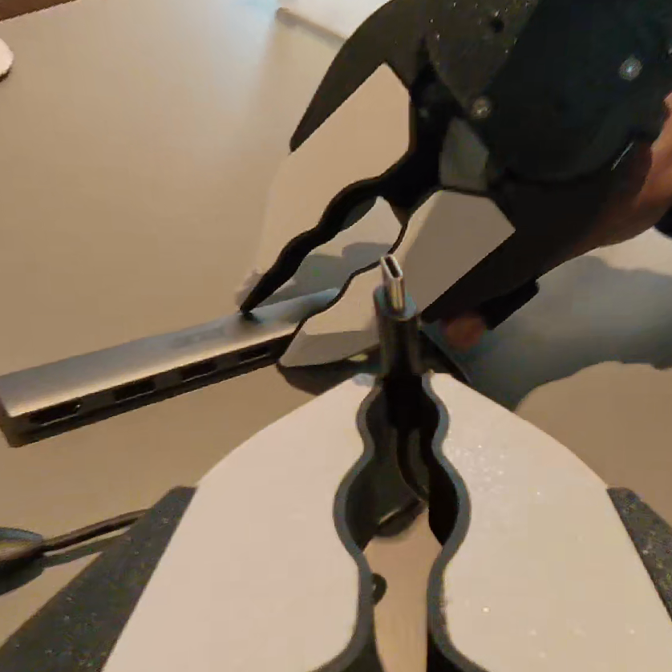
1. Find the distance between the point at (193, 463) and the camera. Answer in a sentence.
The point at (193, 463) has a depth from the camera of 202 millimetres.
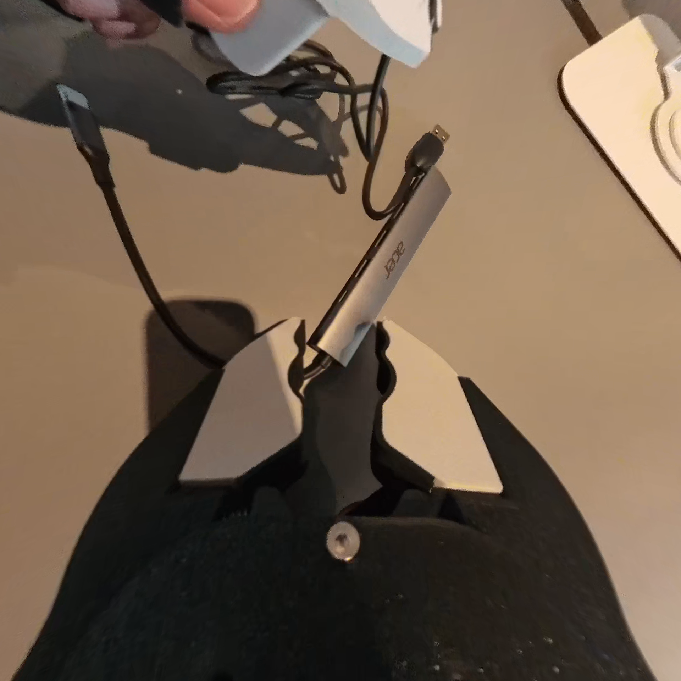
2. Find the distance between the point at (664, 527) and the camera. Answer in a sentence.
The point at (664, 527) has a depth from the camera of 180 millimetres.
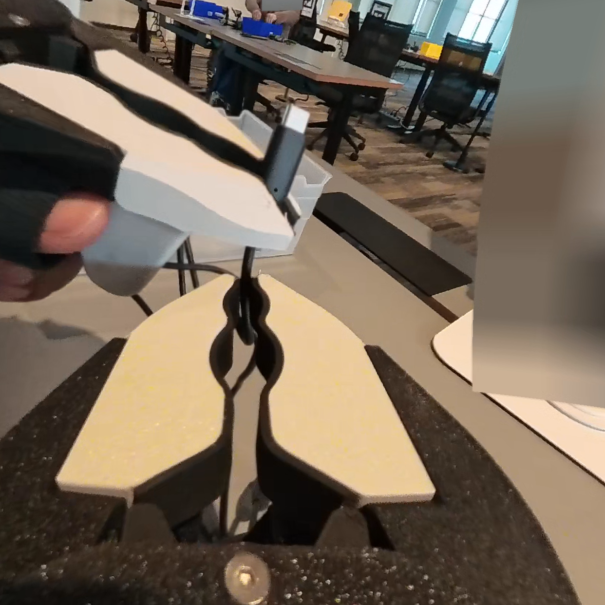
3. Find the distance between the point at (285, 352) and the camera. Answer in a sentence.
The point at (285, 352) has a depth from the camera of 94 millimetres.
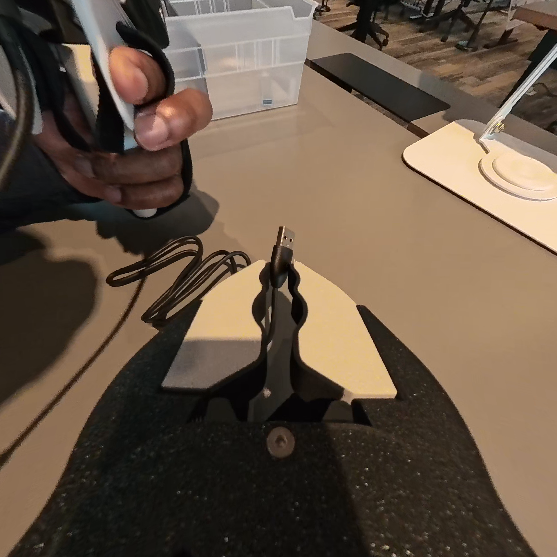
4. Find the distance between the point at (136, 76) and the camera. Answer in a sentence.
The point at (136, 76) has a depth from the camera of 100 millimetres.
